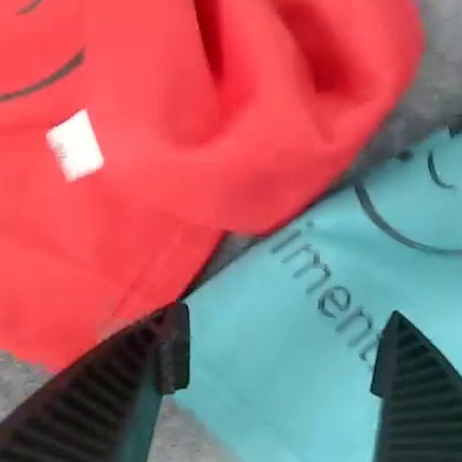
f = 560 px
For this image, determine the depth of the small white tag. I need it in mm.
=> About 196 millimeters.
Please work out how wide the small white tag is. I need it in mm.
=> About 15 millimeters.
